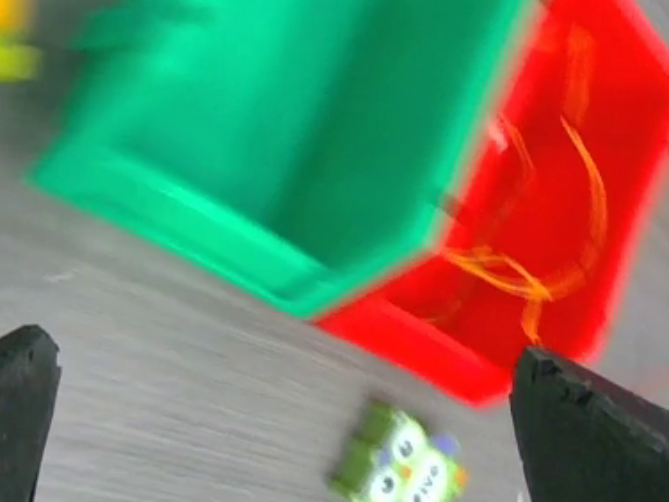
**Question:** When you look at this photo, can you tell me which of the two, the green bin at (326, 61) or point (659, 323), is positioned farther away from the camera that took it?
**Answer:** Point (659, 323).

**Question:** When you look at this photo, can you tell me which of the two, point (607, 15) or point (399, 392), is positioned farther away from the camera that took it?
**Answer:** Point (399, 392).

**Question:** When you look at this photo, can you tell me which of the two, point (70, 2) or point (306, 34), is positioned farther away from the camera that took it?
**Answer:** Point (306, 34).

**Question:** When you look at this photo, can you tell me which of the two, point (267, 11) or point (580, 235), is positioned farther away from the camera that took it?
**Answer:** Point (580, 235).

**Question:** Can you estimate how far the green bin at (326, 61) is from point (70, 2)?
**Answer:** Roughly 11.1 cm.

**Question:** Measure the straight-line distance from point (659, 323) to point (607, 15).
**Answer:** Roughly 27.4 cm.

